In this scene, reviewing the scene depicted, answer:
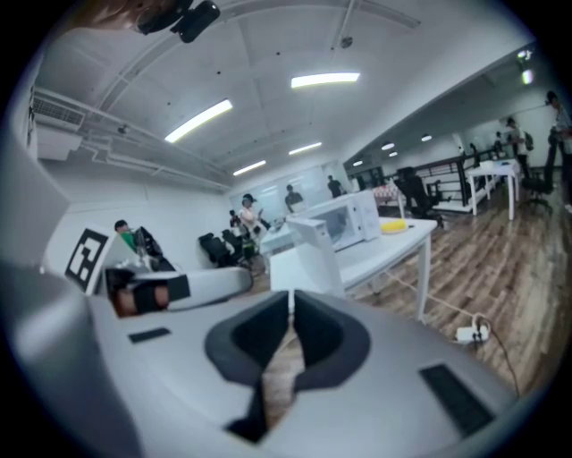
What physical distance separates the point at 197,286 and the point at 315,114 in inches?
208.37

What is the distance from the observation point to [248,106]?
8.724 feet

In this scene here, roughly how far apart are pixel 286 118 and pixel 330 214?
450.8 centimetres

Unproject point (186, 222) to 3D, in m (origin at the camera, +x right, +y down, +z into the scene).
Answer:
(-2.789, -0.100, 3.144)

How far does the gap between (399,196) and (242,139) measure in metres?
4.903

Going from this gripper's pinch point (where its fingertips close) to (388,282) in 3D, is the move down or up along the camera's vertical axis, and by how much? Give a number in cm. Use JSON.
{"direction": "down", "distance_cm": 54.6}

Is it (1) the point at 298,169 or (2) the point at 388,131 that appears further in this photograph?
(1) the point at 298,169

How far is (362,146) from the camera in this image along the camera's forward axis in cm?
387.2

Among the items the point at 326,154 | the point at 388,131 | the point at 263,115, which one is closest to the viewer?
the point at 388,131

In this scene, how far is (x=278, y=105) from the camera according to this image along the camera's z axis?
9.766 feet

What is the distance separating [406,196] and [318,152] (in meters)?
4.768

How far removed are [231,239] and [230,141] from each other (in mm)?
3281

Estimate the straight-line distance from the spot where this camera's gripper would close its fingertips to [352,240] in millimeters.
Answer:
657

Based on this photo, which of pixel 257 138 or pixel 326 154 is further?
pixel 326 154

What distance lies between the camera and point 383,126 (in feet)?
8.649

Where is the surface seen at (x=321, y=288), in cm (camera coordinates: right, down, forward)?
(11.0, 21.4, 42.9)

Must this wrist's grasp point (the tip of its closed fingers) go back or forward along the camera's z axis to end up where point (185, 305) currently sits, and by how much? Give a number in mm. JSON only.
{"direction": "back", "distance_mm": 21}

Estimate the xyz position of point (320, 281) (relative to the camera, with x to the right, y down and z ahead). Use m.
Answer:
(0.101, 0.177, 0.407)

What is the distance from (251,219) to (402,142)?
5.923 meters

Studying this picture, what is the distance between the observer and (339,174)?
5702 mm

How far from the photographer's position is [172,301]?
0.080 metres

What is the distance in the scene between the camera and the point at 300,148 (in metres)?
4.504

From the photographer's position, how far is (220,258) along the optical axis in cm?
270.9

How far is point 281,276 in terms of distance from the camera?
635mm

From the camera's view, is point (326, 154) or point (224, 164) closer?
point (224, 164)

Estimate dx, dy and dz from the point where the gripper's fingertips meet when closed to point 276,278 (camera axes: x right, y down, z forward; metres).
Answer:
(-0.054, 0.205, 0.526)

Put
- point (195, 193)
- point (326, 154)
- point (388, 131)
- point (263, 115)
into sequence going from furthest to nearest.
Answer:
point (326, 154), point (195, 193), point (263, 115), point (388, 131)
